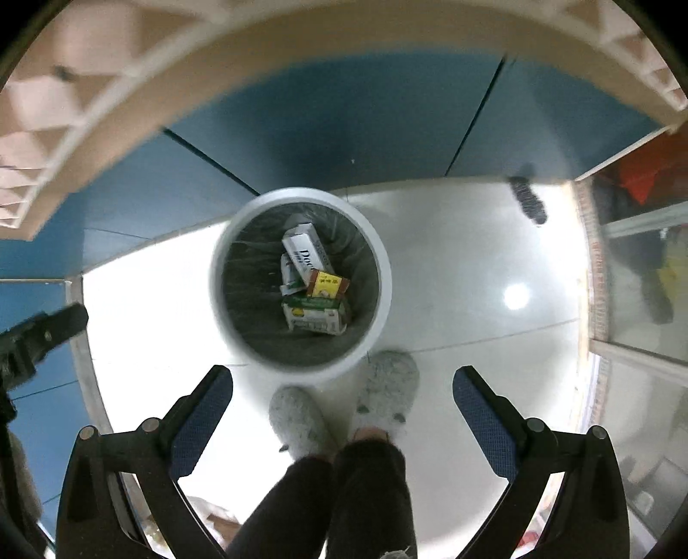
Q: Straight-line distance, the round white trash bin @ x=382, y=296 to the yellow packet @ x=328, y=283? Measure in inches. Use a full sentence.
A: The vector from the round white trash bin @ x=382, y=296 to the yellow packet @ x=328, y=283 has a length of 5.3 in.
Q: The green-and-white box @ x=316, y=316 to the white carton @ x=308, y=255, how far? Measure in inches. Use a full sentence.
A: The segment joining the green-and-white box @ x=316, y=316 and the white carton @ x=308, y=255 has a length of 3.9 in.
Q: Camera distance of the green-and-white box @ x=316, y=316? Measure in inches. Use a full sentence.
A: The green-and-white box @ x=316, y=316 appears at a camera distance of 17.1 in.
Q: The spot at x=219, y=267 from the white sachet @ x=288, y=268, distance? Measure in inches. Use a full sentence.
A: In the real scene, the spot at x=219, y=267 and the white sachet @ x=288, y=268 are separated by 5.2 in, point to point.
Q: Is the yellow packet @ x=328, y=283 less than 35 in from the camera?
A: yes
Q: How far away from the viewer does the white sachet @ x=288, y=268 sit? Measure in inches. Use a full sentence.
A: Seen from the camera, the white sachet @ x=288, y=268 lies at a depth of 17.5 in.
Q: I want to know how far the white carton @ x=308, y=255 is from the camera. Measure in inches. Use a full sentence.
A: The distance from the camera to the white carton @ x=308, y=255 comes out to 16.1 in.
